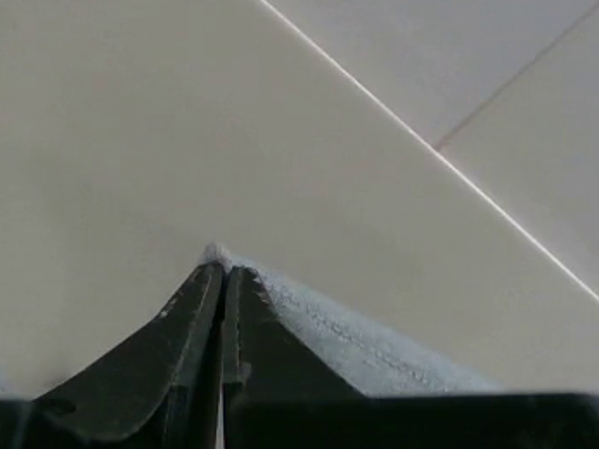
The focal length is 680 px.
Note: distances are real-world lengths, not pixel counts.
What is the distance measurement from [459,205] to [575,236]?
15.7cm

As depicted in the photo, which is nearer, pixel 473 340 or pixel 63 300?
pixel 63 300

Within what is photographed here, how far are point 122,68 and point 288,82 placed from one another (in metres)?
0.130

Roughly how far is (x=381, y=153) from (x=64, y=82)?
27.0 cm

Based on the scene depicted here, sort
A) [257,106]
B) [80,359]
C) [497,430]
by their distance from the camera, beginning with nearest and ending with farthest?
1. [497,430]
2. [257,106]
3. [80,359]

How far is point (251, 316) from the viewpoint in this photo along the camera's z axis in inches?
4.28

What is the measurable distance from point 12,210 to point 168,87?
17.2cm

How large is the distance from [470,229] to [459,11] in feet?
0.699

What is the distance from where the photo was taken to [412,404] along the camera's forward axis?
3.4cm

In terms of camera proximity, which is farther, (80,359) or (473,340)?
(473,340)

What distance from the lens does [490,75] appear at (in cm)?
59.0

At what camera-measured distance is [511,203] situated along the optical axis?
2.217ft

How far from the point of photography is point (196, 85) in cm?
51.9

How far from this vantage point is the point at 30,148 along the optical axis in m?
0.520

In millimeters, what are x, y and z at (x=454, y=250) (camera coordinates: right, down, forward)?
(151, 25, 677)

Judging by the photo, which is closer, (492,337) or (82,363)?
(82,363)

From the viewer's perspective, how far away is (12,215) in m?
0.553

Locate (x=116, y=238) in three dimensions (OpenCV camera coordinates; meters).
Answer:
(-0.162, 0.012, 0.588)

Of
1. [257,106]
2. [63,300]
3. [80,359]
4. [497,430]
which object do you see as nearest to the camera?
[497,430]

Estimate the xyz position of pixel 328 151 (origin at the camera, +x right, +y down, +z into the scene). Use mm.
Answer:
(24, -62, 579)

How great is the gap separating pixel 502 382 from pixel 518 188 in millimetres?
265

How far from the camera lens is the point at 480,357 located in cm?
77.9

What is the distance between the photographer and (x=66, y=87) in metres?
0.497
